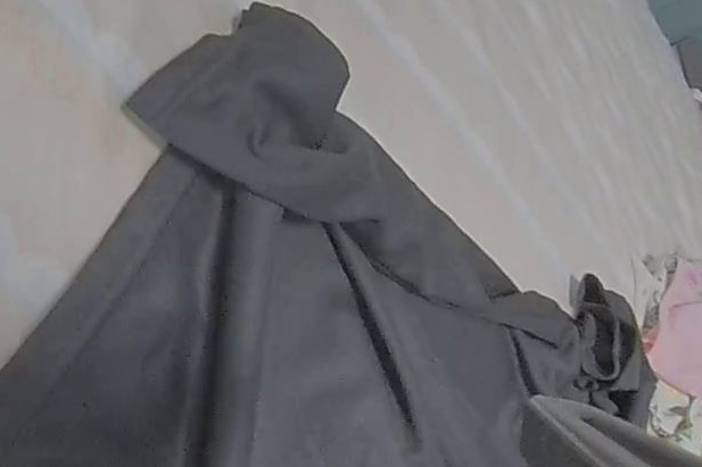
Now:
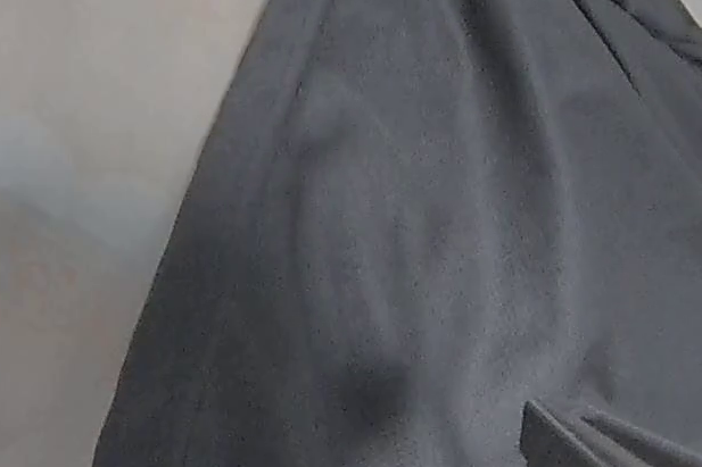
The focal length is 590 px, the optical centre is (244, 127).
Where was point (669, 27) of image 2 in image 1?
[471, 301]
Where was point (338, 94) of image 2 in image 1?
[85, 422]
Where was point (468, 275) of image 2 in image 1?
out of view
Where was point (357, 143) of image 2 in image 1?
[96, 463]
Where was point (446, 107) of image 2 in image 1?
[194, 423]
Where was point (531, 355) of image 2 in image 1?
out of view
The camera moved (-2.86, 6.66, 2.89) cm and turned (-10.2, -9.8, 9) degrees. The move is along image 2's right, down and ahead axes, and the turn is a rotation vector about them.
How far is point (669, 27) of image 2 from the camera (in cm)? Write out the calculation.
Same point in image 1: (471, 301)
Lens distortion: too large to triangulate
Depth by eye: about 25.1 cm
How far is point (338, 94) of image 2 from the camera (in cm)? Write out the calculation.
Same point in image 1: (85, 422)
Lens distortion: too large to triangulate
Depth by eye: about 14.3 cm
